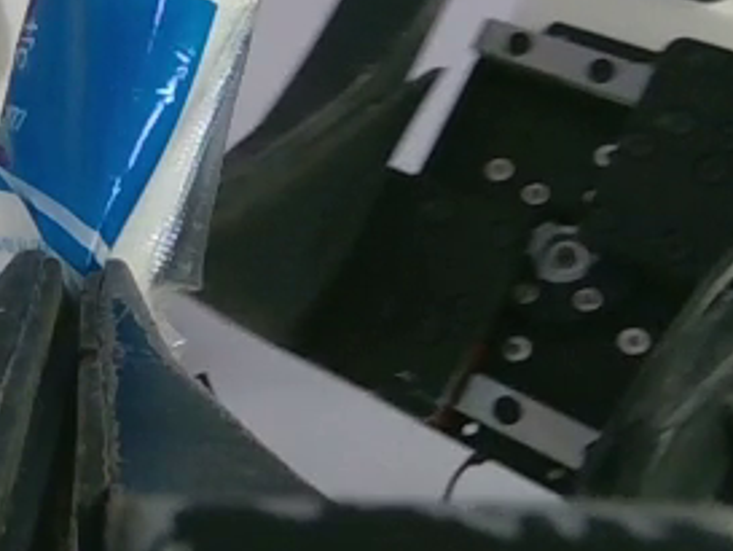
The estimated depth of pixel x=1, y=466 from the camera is 3.1in.
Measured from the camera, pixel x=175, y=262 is 6.0in away.
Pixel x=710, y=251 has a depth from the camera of 10.1in.
